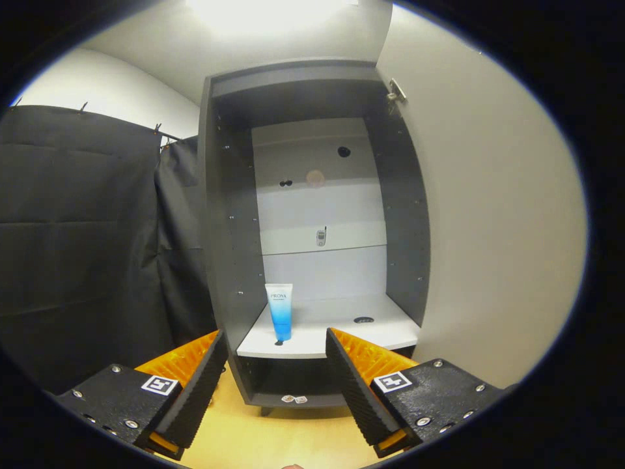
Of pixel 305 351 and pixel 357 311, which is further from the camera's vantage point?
pixel 357 311

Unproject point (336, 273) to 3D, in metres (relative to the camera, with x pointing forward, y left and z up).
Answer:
(0.577, -0.069, -0.121)

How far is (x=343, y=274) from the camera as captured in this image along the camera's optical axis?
0.576 metres

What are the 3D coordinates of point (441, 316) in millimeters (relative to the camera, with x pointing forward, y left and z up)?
(254, -200, -135)

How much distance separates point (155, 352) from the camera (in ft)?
2.086

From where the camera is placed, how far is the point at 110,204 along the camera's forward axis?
24.81 inches

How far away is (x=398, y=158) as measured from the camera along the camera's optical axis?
40.0 centimetres

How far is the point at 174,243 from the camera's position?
84.1 centimetres

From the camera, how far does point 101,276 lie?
0.527 meters

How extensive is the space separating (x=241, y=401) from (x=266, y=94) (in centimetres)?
91.3

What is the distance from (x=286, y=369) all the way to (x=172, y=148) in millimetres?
1413

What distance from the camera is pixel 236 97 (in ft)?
1.108

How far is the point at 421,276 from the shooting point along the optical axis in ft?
1.149

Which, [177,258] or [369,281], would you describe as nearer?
[369,281]

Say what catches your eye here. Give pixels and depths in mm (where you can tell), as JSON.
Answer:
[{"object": "pale back panel", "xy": [322, 195], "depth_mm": 581}, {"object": "black cloth wall", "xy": [78, 247]}, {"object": "cabinet door", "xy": [488, 228]}, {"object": "white shelf", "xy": [321, 318], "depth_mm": 451}, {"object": "light wooden floor", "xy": [273, 436]}, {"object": "open cabinet", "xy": [228, 215], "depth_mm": 363}]

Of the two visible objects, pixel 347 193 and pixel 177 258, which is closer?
pixel 347 193

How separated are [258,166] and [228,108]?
0.760ft

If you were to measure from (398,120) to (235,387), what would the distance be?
911 mm
